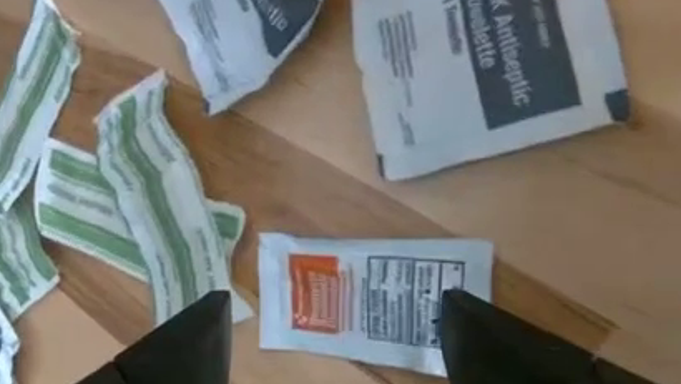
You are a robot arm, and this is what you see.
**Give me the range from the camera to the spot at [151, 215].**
about 0.168 m

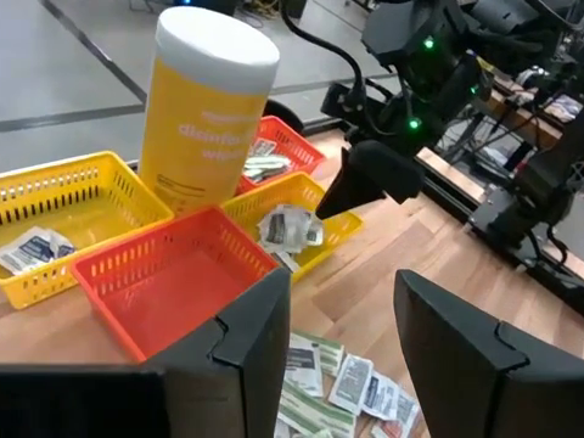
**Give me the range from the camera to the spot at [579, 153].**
about 0.535 m

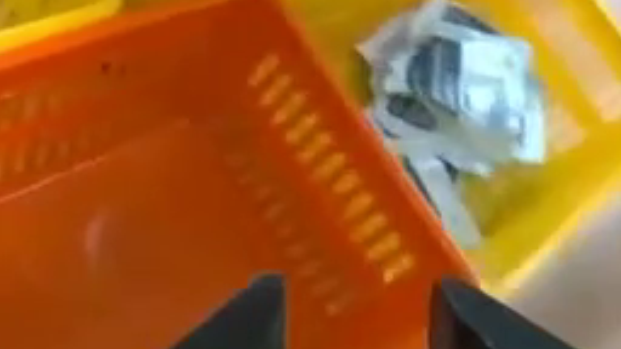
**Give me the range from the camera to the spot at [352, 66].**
about 0.304 m

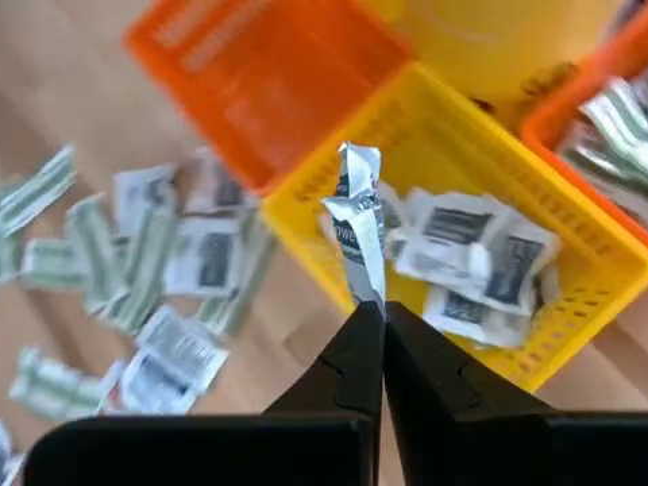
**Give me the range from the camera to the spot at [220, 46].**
about 0.315 m

